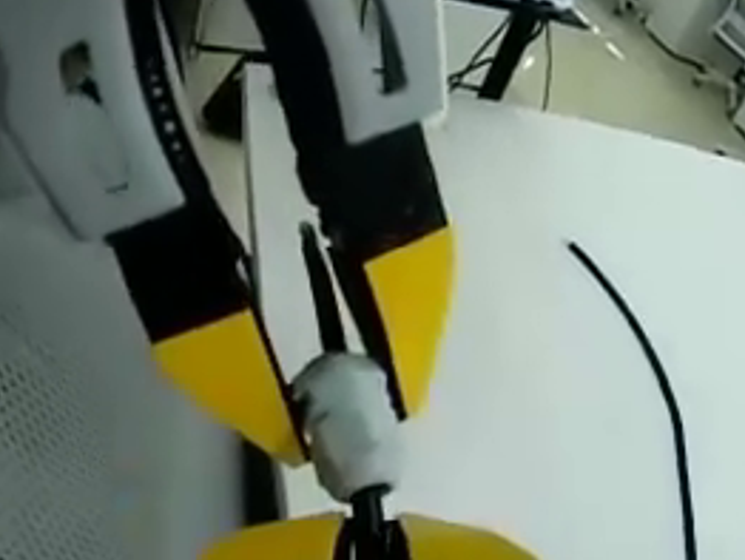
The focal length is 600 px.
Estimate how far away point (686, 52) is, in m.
3.844
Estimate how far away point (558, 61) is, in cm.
306.0
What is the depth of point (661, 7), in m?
4.018
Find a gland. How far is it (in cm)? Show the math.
Position in the image: (336, 405)
Edge pixels: (303, 438), (393, 410)
Apparent span = sqrt((393 - 303)^2 + (438 - 410)^2) = 94 px
Physical span ≈ 1.9 cm
Distance = focal length * physical span / apparent span = 600 * 1.9 / 94 = 12.1 cm
